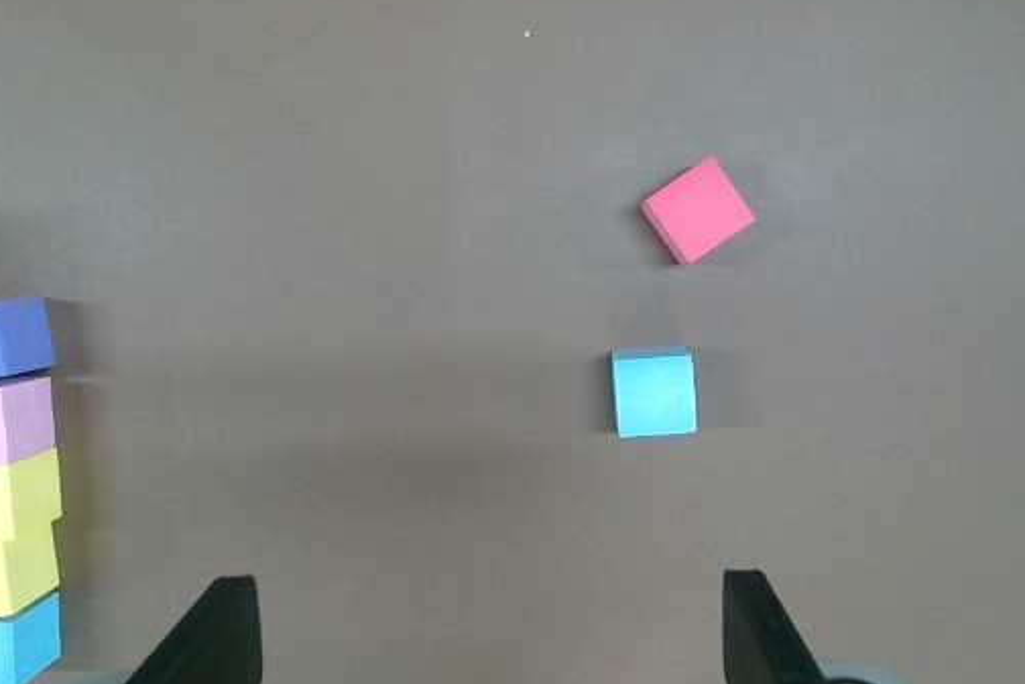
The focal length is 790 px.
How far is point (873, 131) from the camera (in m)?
0.632
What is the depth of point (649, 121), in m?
0.641
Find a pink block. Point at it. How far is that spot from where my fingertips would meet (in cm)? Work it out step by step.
Where the fingertips would meet: pixel (492, 587), depth ≈ 16.4 cm
Pink block: pixel (698, 210), depth ≈ 58.7 cm
Ahead = object depth - fingertip depth = 58.7 - 16.4 = 42.3 cm
Right of the fingertips ≈ 12.6 cm
Down from the fingertips ≈ -12.7 cm
Straight-line distance = √(ahead² + right² + down²) = √(42.3² + 12.6² + (-12.7)²) = 45.9 cm
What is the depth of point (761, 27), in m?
0.632
